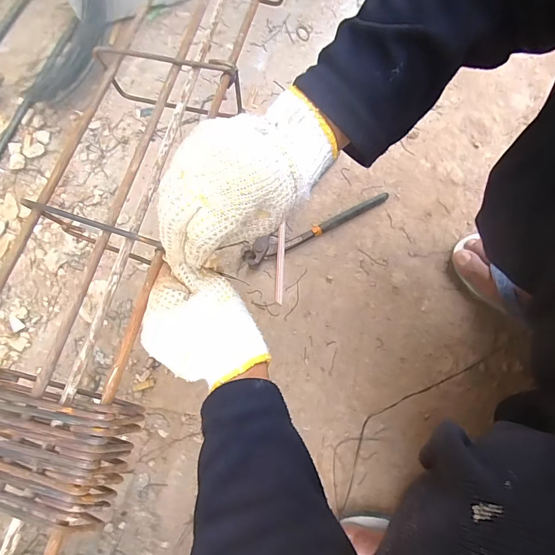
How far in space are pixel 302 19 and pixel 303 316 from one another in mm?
521

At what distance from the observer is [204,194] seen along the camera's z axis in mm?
233

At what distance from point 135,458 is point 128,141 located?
0.459 m

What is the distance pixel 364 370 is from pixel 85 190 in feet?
1.578

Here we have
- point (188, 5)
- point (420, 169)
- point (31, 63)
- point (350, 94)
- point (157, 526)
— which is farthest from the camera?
point (188, 5)

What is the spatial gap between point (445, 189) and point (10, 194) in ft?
2.111

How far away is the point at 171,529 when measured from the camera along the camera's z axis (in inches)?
16.38

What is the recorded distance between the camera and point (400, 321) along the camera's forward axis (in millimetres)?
492

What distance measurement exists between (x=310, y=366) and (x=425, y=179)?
1.049ft

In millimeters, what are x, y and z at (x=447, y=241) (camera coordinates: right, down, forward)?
(239, -50, 522)

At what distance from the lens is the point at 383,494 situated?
432 mm

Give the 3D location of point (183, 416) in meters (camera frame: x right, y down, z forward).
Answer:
(-0.116, 0.171, 0.459)

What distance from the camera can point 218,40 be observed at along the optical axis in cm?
64.8

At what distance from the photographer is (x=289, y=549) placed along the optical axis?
203 mm

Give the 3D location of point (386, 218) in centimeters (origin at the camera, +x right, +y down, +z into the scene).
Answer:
(15.7, -8.5, 53.6)

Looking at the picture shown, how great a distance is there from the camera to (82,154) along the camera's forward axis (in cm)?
58.4

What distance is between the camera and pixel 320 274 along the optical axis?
20.22 inches

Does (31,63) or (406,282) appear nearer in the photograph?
(406,282)

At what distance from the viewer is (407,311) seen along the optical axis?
0.497 metres

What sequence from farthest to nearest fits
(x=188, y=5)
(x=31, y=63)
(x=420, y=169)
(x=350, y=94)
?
(x=188, y=5), (x=31, y=63), (x=420, y=169), (x=350, y=94)

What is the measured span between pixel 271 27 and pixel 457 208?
44.9 cm

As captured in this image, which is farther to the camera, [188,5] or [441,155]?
[188,5]

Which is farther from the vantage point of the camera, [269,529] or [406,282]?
[406,282]
